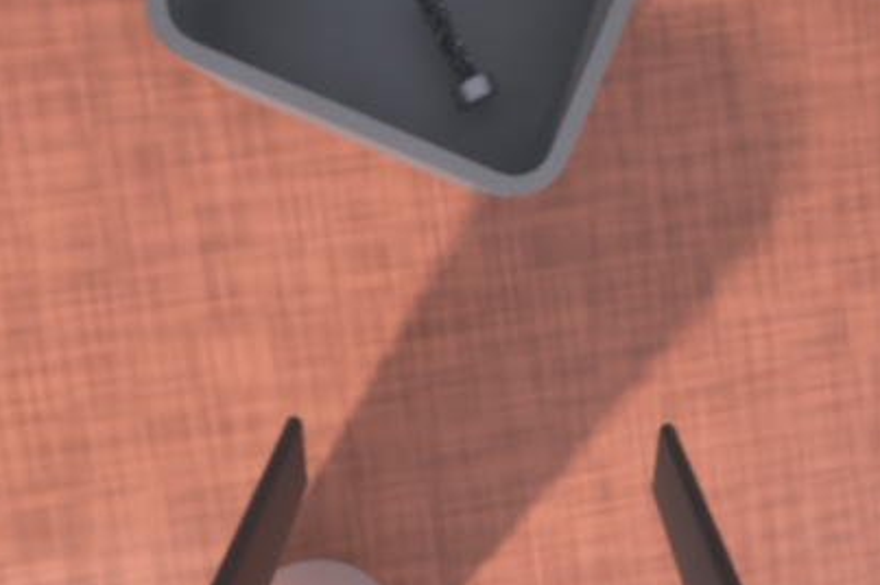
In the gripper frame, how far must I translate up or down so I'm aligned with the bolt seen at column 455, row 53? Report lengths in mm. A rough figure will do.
up by 62
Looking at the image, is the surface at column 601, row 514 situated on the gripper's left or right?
right
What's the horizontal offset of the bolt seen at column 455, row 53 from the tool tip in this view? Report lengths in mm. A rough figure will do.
left by 9
